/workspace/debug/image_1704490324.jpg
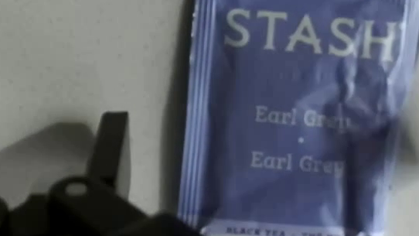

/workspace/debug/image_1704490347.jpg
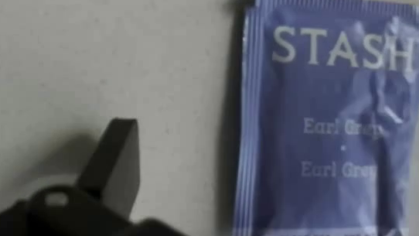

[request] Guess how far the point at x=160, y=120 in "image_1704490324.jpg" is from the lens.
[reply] Approx. 0.165 m
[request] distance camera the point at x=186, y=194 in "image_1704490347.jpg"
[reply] Approx. 0.170 m
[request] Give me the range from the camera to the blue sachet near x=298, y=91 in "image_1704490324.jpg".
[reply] Approx. 0.163 m
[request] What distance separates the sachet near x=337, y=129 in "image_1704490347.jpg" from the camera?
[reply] Approx. 0.177 m
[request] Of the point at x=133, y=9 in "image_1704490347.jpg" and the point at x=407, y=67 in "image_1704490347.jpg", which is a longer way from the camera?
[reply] The point at x=407, y=67 in "image_1704490347.jpg"
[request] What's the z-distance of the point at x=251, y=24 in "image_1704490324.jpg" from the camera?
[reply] Approx. 0.160 m
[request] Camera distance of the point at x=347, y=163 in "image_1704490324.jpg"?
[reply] Approx. 0.167 m
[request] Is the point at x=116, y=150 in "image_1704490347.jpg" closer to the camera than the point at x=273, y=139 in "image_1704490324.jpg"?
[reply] Yep
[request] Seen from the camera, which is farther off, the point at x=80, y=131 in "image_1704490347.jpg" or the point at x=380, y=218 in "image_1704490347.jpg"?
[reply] The point at x=380, y=218 in "image_1704490347.jpg"
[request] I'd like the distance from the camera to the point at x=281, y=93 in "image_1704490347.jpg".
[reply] Approx. 0.170 m
